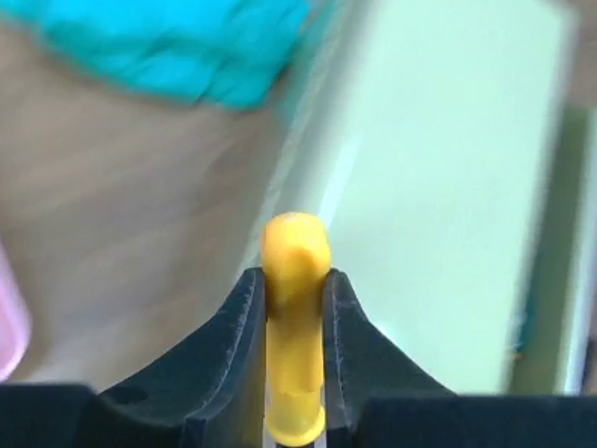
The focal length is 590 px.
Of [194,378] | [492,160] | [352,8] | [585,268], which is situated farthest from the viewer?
[585,268]

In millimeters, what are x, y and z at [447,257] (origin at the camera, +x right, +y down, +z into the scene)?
(74, 17, 288)

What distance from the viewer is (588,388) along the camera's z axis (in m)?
0.532

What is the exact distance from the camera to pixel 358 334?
0.100 metres

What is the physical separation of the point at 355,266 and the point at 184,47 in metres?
0.254

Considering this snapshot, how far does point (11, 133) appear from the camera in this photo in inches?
16.50

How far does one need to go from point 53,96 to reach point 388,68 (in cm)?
26.5

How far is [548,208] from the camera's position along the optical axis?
0.461 meters

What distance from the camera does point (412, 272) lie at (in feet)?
0.915

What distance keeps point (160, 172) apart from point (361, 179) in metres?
0.218

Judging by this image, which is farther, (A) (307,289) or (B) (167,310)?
(B) (167,310)

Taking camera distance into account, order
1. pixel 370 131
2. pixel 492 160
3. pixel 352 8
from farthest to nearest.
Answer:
pixel 352 8, pixel 492 160, pixel 370 131

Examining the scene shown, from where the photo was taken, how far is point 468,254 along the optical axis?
0.294 m

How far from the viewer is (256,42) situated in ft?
1.528

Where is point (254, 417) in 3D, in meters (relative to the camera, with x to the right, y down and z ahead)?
(-0.007, 0.032, 0.099)

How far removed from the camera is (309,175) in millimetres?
290

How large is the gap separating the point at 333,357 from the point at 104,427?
0.052 m

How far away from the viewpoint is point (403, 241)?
0.916 feet

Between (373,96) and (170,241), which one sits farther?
(170,241)

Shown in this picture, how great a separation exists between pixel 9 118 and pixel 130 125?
3.21 inches

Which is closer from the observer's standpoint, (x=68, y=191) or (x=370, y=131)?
(x=370, y=131)

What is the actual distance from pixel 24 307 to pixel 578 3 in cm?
60.7

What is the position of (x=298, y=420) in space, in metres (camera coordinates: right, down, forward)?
(0.000, 0.049, 0.147)
